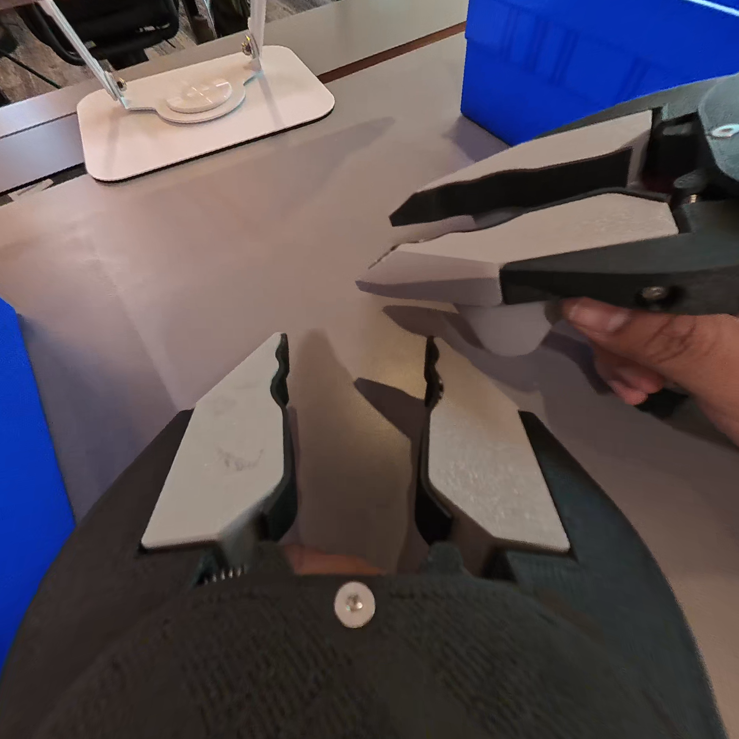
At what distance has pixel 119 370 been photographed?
0.630 ft

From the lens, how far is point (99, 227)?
249 millimetres

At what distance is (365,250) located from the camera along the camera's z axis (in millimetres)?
231

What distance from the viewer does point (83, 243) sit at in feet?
0.793

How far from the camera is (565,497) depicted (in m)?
0.071

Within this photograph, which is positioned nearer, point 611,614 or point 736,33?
point 611,614

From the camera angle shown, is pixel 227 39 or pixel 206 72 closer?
pixel 206 72

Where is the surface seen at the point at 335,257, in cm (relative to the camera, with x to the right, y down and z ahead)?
(-2.4, -7.6, 22.9)

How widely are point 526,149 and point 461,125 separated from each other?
20.2 centimetres

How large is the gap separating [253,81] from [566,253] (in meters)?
0.395

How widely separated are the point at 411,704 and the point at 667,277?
0.316ft

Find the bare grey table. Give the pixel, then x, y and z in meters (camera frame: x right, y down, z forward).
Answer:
(224,268), at (-0.099, -0.069, 0.227)

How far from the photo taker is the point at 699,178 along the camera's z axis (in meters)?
0.092

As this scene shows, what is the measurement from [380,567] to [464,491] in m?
0.095

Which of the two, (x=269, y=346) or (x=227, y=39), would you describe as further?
(x=227, y=39)

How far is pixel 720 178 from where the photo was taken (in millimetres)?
87

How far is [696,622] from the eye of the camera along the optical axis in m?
0.136

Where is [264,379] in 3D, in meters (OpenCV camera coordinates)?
(-0.032, 0.003, 0.102)
